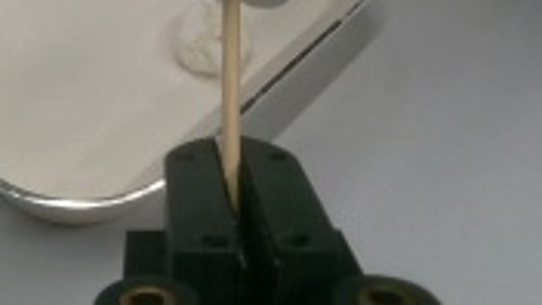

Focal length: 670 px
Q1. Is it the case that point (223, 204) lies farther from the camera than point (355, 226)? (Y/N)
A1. N

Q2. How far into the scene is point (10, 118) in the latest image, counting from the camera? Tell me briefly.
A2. It's about 0.165 metres away.

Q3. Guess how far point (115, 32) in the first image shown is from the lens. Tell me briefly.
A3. 0.193 metres, roughly.

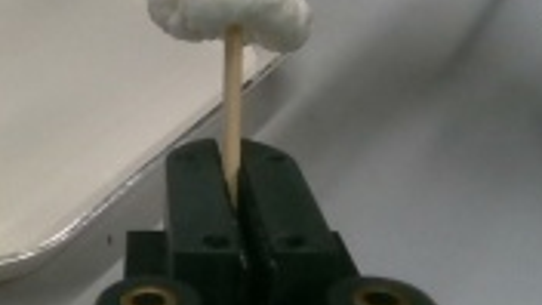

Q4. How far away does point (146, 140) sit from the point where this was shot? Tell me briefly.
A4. About 0.187 metres.

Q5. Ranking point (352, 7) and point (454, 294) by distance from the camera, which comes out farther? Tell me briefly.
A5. I think point (352, 7).

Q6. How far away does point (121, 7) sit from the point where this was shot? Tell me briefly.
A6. It's roughly 0.227 metres from the lens.

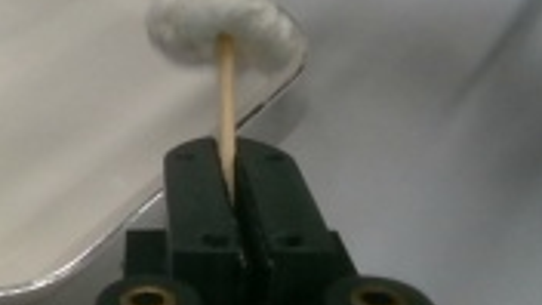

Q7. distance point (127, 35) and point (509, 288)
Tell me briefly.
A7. It's about 0.141 metres.

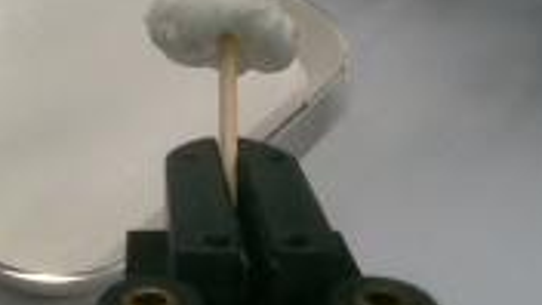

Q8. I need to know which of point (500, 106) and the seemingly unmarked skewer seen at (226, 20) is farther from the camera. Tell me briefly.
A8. Point (500, 106), it's more distant.

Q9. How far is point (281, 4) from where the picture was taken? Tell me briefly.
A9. Approximately 0.244 metres.

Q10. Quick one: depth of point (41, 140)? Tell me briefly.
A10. It's about 0.187 metres away.

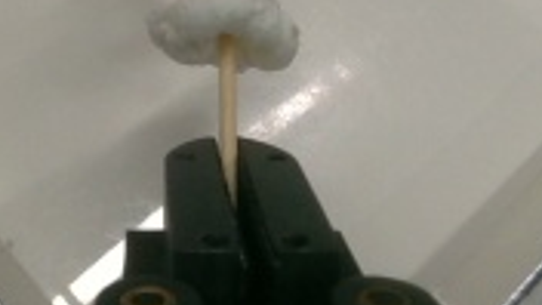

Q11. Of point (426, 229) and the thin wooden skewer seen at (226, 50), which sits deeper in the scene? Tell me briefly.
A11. Looks like point (426, 229).

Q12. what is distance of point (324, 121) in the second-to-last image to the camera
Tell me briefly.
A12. Close to 0.229 metres.

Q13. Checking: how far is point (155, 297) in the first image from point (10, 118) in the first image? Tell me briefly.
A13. roughly 0.111 metres

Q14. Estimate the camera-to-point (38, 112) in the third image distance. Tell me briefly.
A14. Depth: 0.190 metres.

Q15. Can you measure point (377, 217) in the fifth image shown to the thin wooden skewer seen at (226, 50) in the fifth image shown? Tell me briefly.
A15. They're about 0.054 metres apart.

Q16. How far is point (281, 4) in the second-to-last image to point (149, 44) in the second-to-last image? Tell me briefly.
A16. Roughly 0.050 metres.

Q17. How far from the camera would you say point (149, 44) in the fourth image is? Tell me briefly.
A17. It's about 0.230 metres away.

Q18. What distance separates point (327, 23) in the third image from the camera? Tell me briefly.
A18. 0.268 metres from the camera.

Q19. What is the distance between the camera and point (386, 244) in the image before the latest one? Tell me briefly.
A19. Close to 0.198 metres.

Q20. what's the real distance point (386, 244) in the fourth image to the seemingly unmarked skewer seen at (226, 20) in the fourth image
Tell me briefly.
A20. Around 0.124 metres, point to point.

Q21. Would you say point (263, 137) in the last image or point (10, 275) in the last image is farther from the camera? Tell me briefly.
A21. Point (263, 137) in the last image is more distant.

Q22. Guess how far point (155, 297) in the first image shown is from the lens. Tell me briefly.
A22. About 0.072 metres.

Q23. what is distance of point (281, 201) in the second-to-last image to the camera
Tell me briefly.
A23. Depth: 0.084 metres.

